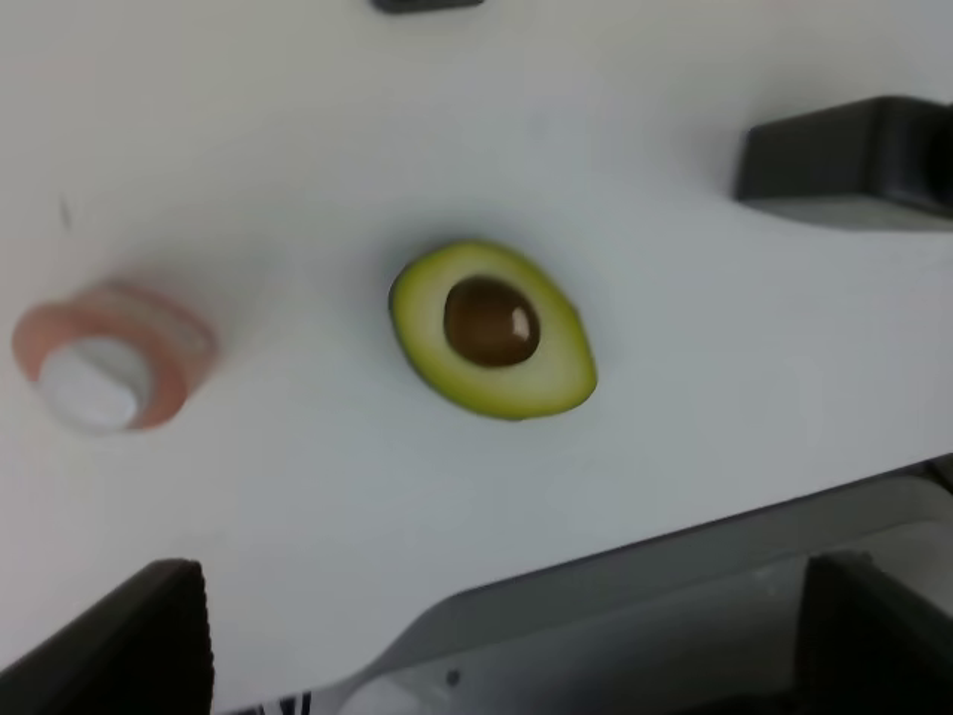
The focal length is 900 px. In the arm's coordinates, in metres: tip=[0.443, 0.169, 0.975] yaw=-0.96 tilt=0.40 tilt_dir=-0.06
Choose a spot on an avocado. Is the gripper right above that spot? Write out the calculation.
Avocado: at (492, 334)
Going straight down, the gripper lands at: (330, 378)
Gap right in the image ≈ 0.052 m
Gap up in the image ≈ 0.021 m
Image right, in the arm's axes = (cos(yaw), sin(yaw)) = (cos(-0.96), sin(-0.96)) = (0.574, -0.819)
Image up, in the arm's axes = (-sin(yaw), cos(yaw)) = (0.819, 0.574)
Move = gap right * image right + gap up * image up = 0.052 * (0.574, -0.819) + 0.021 * (0.819, 0.574) = (0.047, -0.031) m
New position = tip + move = (0.443, 0.169) + (0.047, -0.031) = (0.490, 0.138) m
Length of the move = sqrt(0.047^2 + (-0.031)^2) = 0.056 m
Lined up (within 0.02 m)? 0.056 >= 0.02, so no
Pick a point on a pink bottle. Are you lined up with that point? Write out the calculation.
Pink bottle: at (113, 356)
Going straight down, the gripper lands at: (330, 378)
Gap right in the image ≈ -0.074 m
Gap up in the image ≈ 0.019 m
Image right, in the arm's axes = (cos(yaw), sin(yaw)) = (cos(-0.96), sin(-0.96)) = (0.574, -0.819)
Image up, in the arm's axes = (-sin(yaw), cos(yaw)) = (0.819, 0.574)
Move = gap right * image right + gap up * image up = -0.074 * (0.574, -0.819) + 0.019 * (0.819, 0.574) = (-0.027, 0.072) m
New position = tip + move = (0.443, 0.169) + (-0.027, 0.072) = (0.416, 0.241) m
Length of the move = sqrt((-0.027)^2 + 0.072^2) = 0.077 m
Lined up (within 0.02 m)? 0.077 >= 0.02, so no
